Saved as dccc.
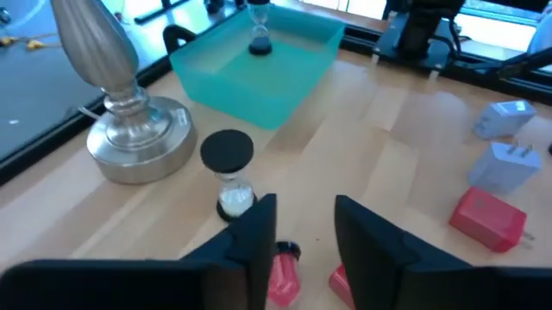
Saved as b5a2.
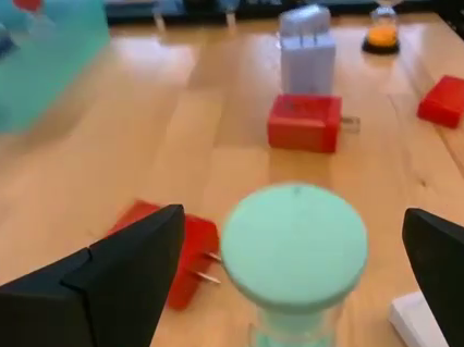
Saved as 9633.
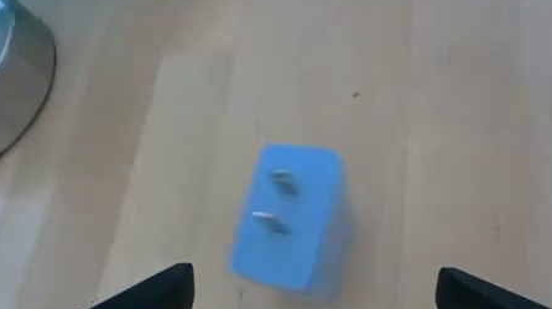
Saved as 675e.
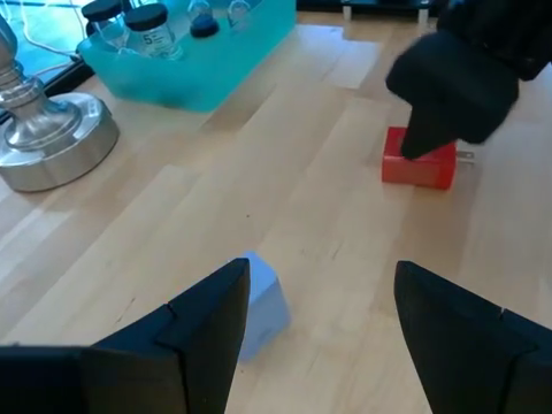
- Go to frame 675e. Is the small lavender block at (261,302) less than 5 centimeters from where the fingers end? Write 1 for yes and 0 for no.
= 0
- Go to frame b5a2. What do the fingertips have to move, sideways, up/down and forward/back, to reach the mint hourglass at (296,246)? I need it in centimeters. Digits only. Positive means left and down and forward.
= [-0.1, +0.4, -0.8]
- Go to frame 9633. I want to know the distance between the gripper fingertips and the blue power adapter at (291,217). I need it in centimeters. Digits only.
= 2.3
